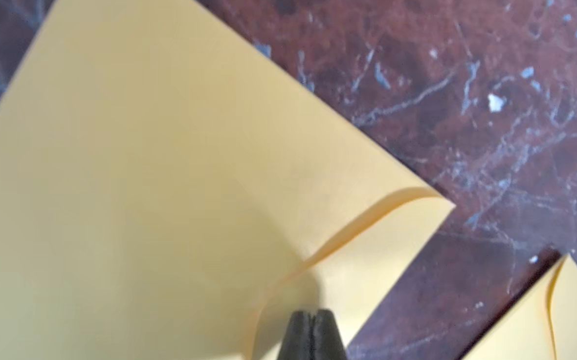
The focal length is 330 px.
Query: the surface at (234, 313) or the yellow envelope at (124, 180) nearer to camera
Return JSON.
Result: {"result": "yellow envelope at (124, 180)"}
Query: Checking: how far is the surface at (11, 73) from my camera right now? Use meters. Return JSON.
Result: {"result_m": 0.068}
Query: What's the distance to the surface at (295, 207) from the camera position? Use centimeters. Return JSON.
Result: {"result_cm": 9.1}
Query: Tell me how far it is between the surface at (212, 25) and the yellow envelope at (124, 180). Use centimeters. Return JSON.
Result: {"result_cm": 3.9}
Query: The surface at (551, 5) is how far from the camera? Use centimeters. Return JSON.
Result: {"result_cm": 8.4}
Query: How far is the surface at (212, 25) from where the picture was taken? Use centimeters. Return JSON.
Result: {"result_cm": 7.0}
